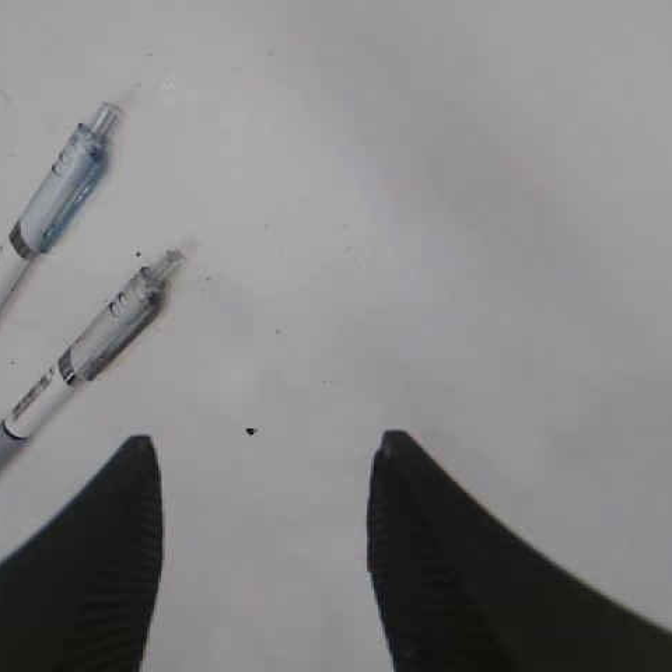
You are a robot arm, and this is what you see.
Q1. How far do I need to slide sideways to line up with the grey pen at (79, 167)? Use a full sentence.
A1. Measured sideways from the fingers, the position of the grey pen at (79, 167) is 2.5 in to the left.

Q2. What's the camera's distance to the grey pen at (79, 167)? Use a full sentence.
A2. Measured from the camera, the grey pen at (79, 167) is 9.8 in away.

